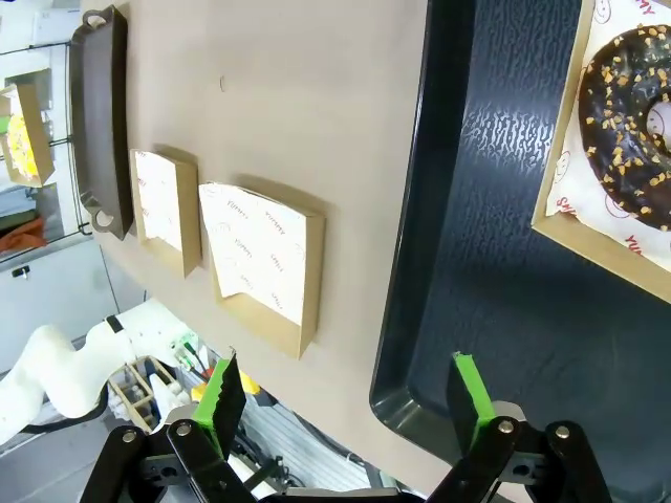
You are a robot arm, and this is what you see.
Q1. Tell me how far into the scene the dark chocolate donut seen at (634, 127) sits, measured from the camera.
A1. 12 centimeters, roughly.

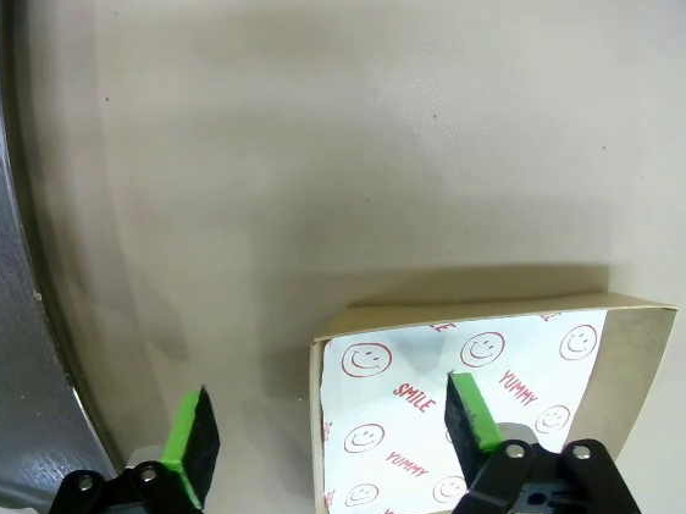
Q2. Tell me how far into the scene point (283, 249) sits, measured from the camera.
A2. 15 centimeters, roughly.

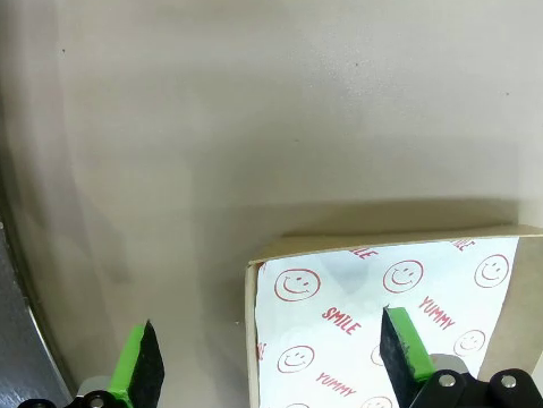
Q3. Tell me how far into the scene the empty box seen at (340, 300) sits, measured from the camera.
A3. 17 centimeters, roughly.

